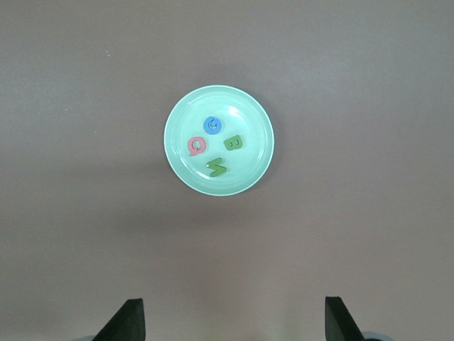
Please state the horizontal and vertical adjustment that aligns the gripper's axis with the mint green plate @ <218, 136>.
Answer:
Move 52 millimeters to the left and 113 millimeters up.
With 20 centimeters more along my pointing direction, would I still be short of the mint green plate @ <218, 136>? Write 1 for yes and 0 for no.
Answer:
1
